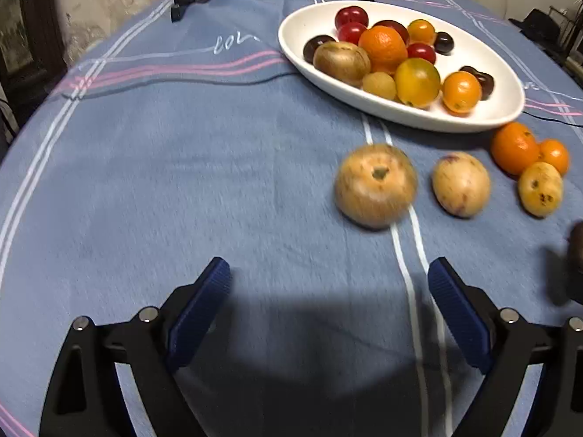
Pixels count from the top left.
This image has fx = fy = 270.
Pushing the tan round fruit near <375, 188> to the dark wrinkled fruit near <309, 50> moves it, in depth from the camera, farther
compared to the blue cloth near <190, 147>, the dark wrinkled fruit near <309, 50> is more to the right in this shot.
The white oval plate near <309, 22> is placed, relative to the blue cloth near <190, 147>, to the right in this shot.
